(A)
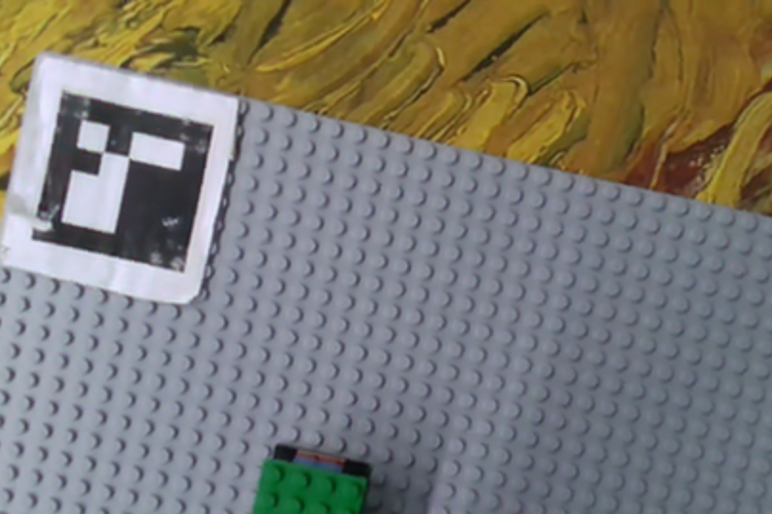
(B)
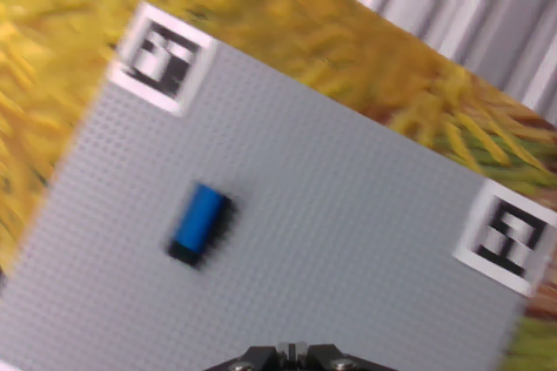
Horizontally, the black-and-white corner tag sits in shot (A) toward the left.
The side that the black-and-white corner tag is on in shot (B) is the right.
